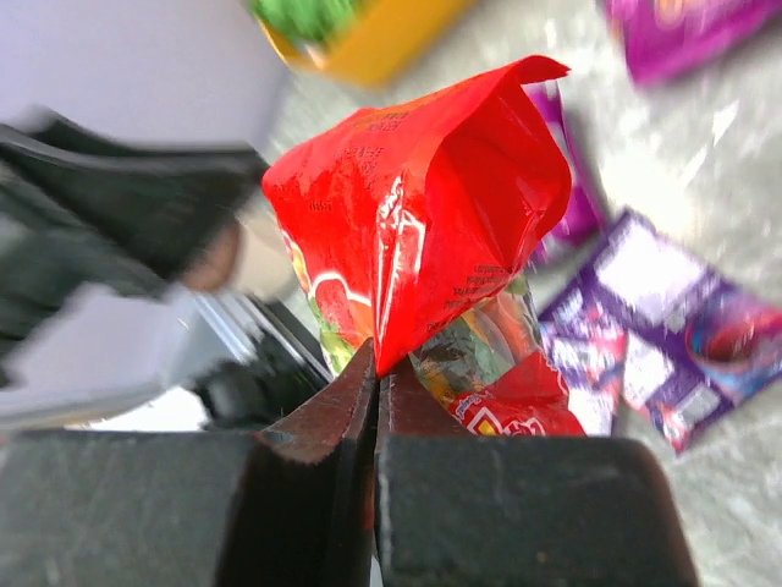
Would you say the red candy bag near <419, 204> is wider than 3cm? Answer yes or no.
yes
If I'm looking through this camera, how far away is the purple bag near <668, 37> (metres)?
0.363m
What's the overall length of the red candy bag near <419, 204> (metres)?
0.089m
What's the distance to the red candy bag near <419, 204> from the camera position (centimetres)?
10.4cm
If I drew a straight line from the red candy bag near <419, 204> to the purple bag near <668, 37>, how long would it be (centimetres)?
37.1cm
